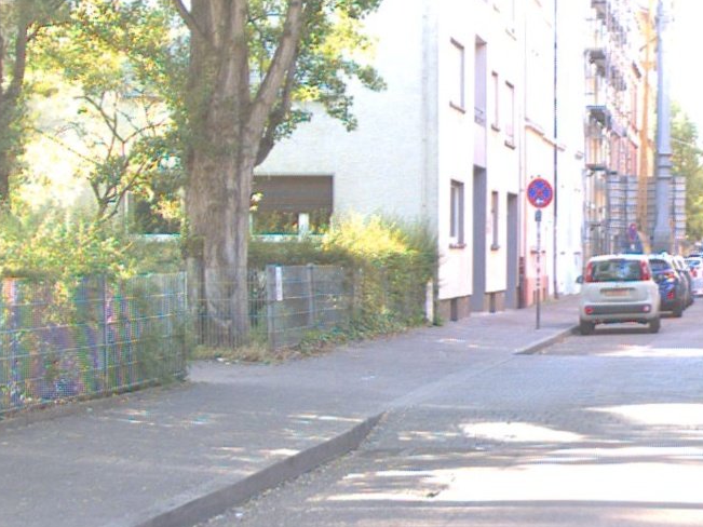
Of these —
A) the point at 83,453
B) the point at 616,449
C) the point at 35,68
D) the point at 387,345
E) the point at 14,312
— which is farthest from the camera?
the point at 35,68

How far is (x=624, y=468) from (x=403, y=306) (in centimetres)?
1830

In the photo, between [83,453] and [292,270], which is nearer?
[83,453]

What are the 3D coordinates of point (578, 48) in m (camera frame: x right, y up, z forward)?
(7.89, 7.22, 60.75)

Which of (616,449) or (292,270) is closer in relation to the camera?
(616,449)

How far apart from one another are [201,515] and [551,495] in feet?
7.51

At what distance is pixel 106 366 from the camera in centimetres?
1675

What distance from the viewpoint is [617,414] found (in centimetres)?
1622

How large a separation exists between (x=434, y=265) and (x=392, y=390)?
14607mm

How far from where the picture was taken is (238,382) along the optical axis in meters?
19.8

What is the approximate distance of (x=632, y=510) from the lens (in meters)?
10.7

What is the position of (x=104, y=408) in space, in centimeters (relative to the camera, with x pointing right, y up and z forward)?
(-219, -124, 1623)

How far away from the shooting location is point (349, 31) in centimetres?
2800

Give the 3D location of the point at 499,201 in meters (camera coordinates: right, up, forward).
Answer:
(3.64, 1.47, 43.06)

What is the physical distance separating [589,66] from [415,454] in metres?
53.0

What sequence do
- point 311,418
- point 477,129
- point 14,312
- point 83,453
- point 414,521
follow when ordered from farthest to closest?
point 477,129 > point 311,418 > point 14,312 > point 83,453 > point 414,521

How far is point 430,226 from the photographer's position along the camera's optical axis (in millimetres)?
34281

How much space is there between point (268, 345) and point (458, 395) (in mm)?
5837

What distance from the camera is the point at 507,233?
4388 centimetres

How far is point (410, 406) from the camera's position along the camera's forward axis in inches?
676

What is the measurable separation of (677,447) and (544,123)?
1558 inches

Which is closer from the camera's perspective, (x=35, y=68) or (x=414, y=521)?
(x=414, y=521)

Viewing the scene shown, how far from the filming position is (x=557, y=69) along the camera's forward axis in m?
55.3
